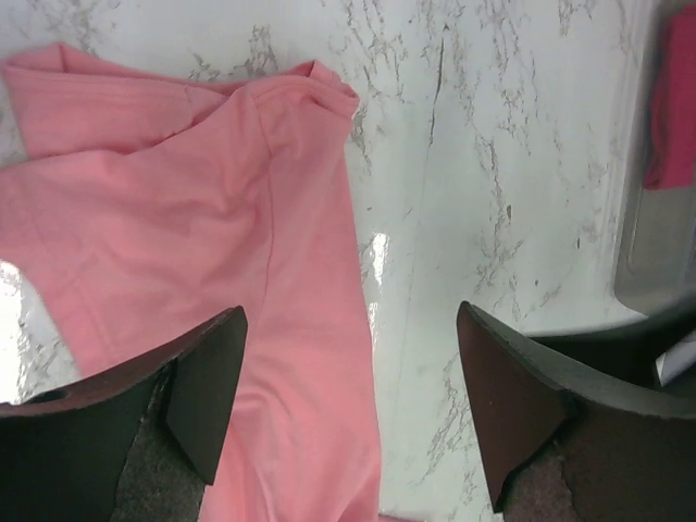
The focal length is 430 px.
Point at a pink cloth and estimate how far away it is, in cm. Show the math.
Position in the image: (172, 201)
Endpoints: (34, 283), (360, 283)
Apparent size = 360 - 34 = 326 px
Real size ≈ 21.6 cm
Depth = focal length * real size / apparent size = 430 * 21.6 / 326 = 28.5 cm
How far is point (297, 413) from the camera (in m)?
0.34
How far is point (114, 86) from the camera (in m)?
0.24
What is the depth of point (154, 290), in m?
0.28
